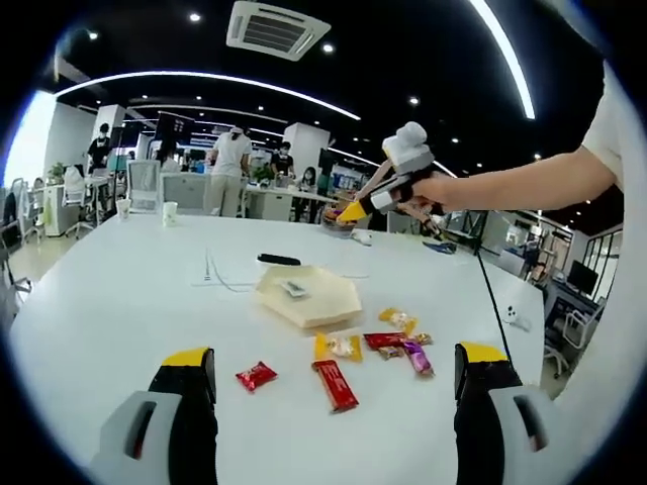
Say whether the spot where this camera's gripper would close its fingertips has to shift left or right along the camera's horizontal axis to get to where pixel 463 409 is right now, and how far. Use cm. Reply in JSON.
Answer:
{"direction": "right", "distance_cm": 5.5}

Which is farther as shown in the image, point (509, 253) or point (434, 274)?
point (509, 253)

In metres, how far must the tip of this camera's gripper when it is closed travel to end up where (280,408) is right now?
0.154

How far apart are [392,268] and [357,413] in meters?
0.600

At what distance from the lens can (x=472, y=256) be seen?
59.93 inches

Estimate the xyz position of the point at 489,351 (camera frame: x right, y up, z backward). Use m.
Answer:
(0.083, -0.053, -0.078)

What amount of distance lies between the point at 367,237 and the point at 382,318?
613mm

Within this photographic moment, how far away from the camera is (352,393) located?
0.218 m

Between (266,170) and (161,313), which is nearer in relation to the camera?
(161,313)

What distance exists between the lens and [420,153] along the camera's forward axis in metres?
0.280

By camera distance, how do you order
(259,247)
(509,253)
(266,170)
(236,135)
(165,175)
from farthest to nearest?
(509,253) > (266,170) > (236,135) > (165,175) > (259,247)

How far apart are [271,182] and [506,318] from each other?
3171 mm

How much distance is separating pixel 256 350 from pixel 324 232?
810mm

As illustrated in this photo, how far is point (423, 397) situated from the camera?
9.00 inches

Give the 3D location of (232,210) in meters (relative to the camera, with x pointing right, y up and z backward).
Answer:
(-1.109, 0.427, -2.201)

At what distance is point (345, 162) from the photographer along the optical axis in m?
5.913

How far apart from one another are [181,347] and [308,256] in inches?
19.47

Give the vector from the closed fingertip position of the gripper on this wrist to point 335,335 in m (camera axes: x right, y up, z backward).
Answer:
(0.010, -0.097, -0.218)

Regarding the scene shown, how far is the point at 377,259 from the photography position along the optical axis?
823 millimetres

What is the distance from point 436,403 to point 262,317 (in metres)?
0.312

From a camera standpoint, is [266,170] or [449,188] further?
[266,170]

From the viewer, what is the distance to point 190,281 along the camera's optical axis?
373mm

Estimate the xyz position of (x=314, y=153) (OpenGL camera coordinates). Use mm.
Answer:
(-447, 2705, -5626)

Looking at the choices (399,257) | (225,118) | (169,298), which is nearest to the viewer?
(169,298)

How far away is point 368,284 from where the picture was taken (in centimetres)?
57.9

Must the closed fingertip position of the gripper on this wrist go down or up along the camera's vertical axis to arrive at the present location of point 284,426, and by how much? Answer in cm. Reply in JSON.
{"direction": "down", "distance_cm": 13.8}

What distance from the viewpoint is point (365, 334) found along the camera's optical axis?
34.8 cm
